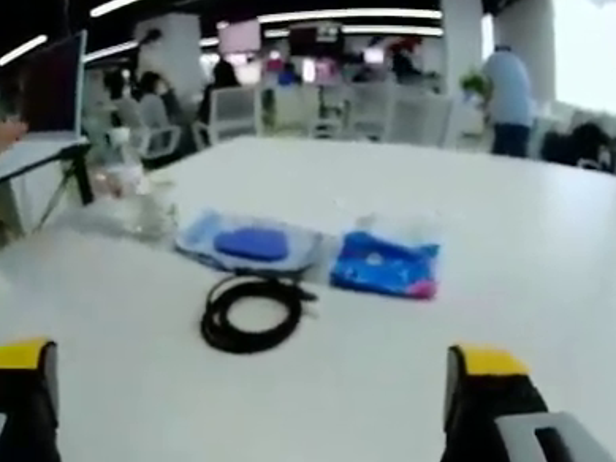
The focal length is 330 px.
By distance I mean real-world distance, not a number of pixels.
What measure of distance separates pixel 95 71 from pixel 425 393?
547.9cm

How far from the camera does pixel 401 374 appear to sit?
0.279 metres

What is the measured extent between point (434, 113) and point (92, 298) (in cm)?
188.6

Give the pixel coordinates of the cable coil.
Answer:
(252, 310)

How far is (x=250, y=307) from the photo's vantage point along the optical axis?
0.363 m

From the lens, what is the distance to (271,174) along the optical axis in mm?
799

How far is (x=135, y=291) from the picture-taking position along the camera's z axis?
0.372m

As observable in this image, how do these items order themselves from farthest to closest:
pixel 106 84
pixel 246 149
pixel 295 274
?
pixel 106 84
pixel 246 149
pixel 295 274

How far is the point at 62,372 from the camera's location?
9.44 inches

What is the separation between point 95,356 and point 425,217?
0.540 meters

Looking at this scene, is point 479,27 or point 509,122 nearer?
point 509,122

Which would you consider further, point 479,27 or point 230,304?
point 479,27

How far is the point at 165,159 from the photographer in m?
2.753

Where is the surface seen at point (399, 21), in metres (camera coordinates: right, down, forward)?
(1.807, -3.622, 4.973)

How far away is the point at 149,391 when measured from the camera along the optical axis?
0.809 feet

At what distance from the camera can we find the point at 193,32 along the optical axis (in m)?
4.633

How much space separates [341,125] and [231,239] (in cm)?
274.7

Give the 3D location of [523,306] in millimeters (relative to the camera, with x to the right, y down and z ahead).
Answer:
(270, 97, 346)
